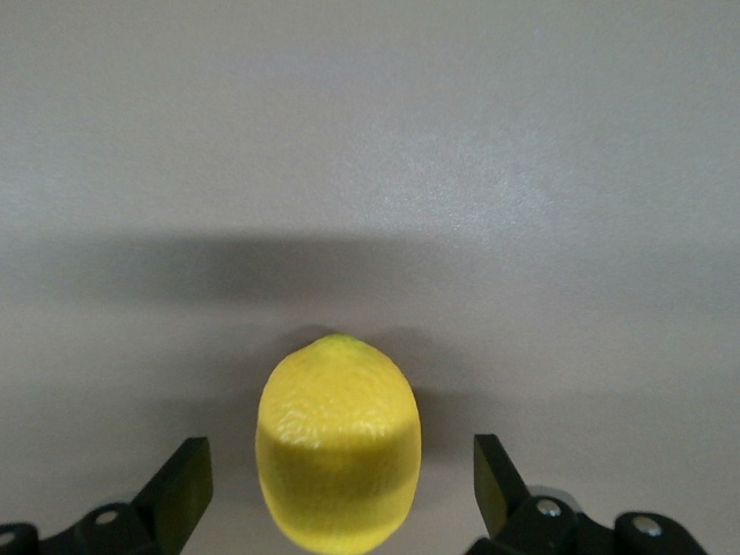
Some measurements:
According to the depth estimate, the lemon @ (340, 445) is 16 cm from the camera.
